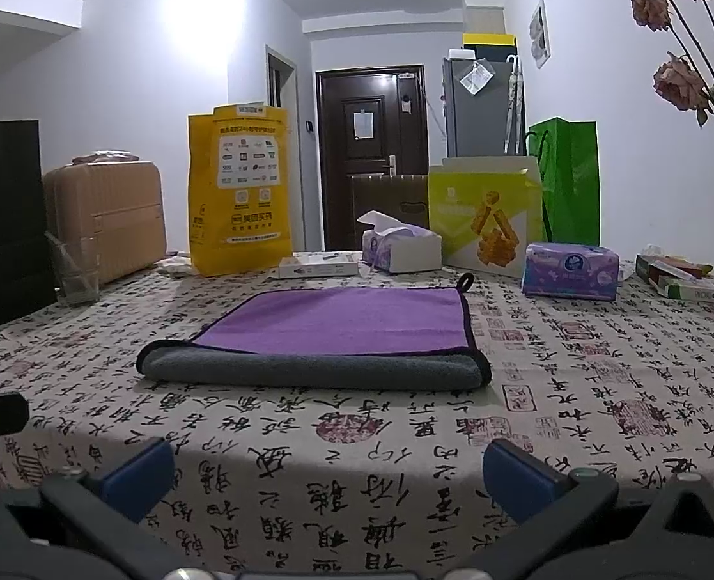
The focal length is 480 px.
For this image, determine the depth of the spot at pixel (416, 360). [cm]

36.3 cm from the camera.

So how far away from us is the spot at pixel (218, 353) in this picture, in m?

Roughly 0.389 m.

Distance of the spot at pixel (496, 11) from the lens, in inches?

The depth is 136.8 in.

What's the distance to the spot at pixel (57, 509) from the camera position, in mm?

65 mm or so.

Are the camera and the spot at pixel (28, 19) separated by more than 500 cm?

No

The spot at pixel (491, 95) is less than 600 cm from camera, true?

Yes

